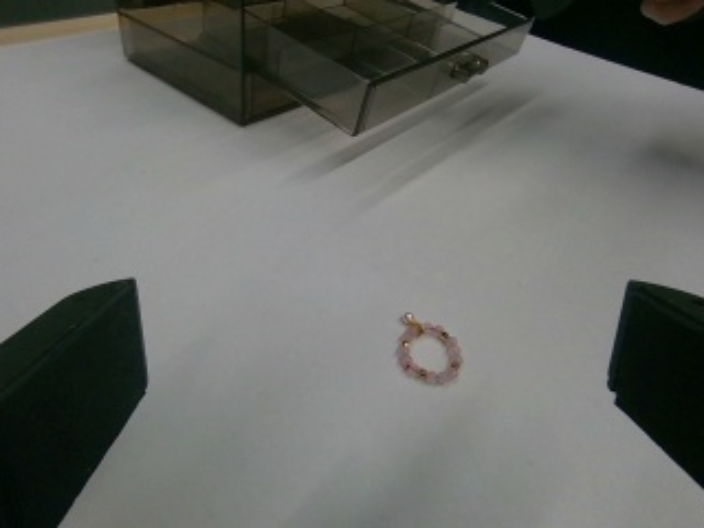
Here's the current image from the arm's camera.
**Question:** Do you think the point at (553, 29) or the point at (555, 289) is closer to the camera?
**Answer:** The point at (555, 289).

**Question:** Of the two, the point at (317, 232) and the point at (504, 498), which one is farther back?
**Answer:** The point at (317, 232).

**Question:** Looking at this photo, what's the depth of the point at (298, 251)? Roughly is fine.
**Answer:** 23 cm.

